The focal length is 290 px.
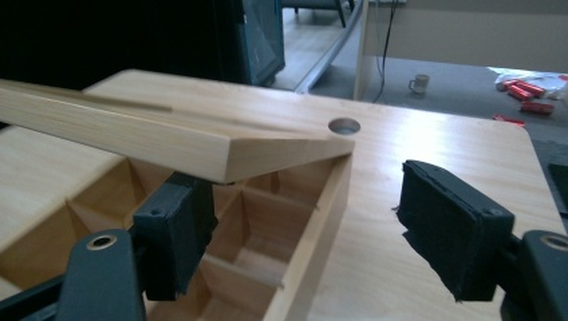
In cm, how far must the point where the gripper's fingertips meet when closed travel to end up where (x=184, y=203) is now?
5.3

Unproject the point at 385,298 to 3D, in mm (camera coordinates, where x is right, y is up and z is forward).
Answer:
(87, -117, 245)

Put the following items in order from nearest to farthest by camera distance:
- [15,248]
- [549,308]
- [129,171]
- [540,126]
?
[549,308]
[15,248]
[129,171]
[540,126]

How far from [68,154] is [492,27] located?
5.419 ft

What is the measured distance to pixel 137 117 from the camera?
0.084 meters

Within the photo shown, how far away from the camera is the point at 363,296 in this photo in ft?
0.813

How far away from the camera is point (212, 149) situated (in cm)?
7.4

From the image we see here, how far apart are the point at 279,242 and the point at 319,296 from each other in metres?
0.062

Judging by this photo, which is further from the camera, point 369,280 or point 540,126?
point 540,126

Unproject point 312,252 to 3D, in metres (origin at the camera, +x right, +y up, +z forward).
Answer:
(0.021, -0.064, 0.203)

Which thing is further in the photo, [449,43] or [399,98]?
[399,98]

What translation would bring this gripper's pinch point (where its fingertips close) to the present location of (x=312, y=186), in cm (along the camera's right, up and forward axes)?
(2.4, -2.0, 20.8)

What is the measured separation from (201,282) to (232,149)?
196mm

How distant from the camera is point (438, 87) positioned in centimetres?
196.3

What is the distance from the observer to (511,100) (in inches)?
69.56

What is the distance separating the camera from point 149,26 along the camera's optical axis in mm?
1300

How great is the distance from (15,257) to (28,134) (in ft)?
1.344

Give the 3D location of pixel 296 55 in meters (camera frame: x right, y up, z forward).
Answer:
(0.123, 0.934, 2.559)

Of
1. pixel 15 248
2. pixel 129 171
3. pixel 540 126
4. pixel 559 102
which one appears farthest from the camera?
pixel 559 102

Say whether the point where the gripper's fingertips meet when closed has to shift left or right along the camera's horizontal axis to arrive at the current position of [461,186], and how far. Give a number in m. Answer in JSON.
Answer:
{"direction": "right", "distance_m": 0.040}

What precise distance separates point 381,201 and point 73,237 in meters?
0.308

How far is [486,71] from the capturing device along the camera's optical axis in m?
2.093

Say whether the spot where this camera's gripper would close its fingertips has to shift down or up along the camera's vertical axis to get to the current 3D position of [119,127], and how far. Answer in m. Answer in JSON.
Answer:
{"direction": "up", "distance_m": 0.018}

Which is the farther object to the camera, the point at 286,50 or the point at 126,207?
the point at 286,50

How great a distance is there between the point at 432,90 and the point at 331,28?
1.581 metres

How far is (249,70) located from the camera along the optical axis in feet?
5.622

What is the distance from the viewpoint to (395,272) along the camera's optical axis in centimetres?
26.2
